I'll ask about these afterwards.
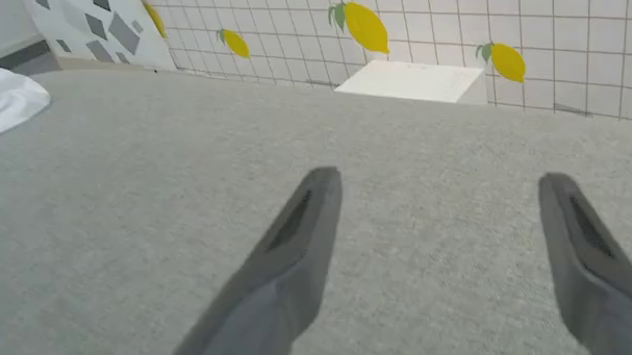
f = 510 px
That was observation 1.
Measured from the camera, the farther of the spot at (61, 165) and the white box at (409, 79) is the white box at (409, 79).
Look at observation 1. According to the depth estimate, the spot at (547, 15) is 26.4 inches from the camera.
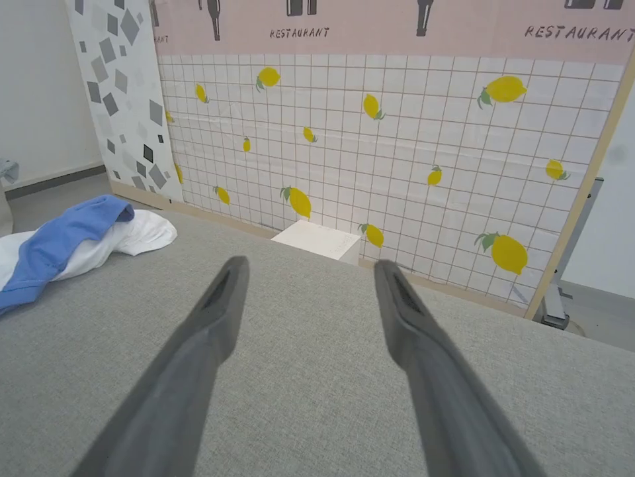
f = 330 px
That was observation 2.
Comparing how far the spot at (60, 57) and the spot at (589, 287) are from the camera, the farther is the spot at (60, 57).
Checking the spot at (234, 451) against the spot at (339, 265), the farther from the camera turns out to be the spot at (339, 265).
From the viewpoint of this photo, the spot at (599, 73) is 23.7 inches away.
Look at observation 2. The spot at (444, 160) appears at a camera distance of 31.2 inches.
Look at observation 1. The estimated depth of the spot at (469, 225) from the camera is 7.2 inches.
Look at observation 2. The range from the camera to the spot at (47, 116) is 62.9 inches.
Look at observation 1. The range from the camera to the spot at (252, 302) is 3.2 inches.
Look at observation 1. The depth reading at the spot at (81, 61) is 61.5 inches.
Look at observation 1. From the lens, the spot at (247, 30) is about 42.4 inches away.
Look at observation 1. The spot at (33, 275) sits 8.8 inches from the camera.
